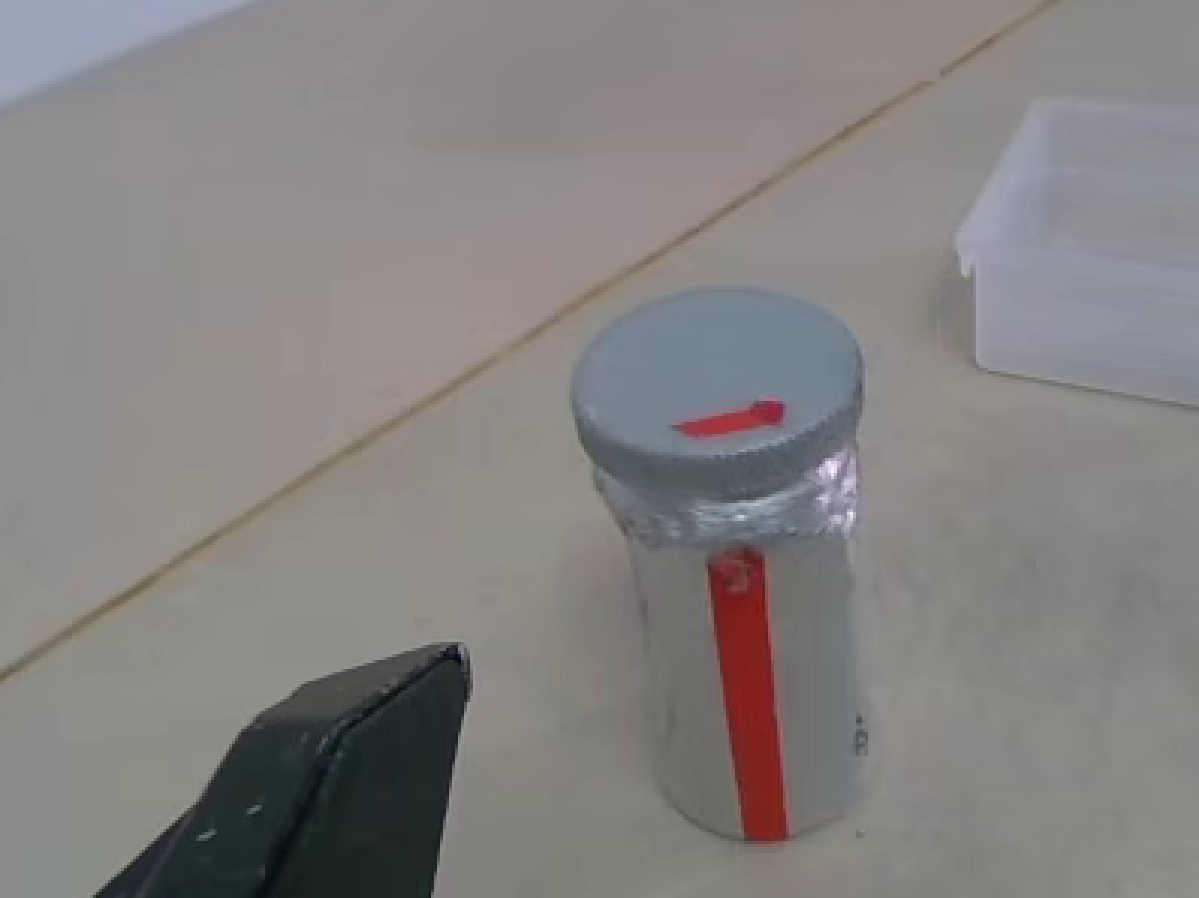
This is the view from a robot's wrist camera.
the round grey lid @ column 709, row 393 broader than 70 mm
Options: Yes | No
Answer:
No
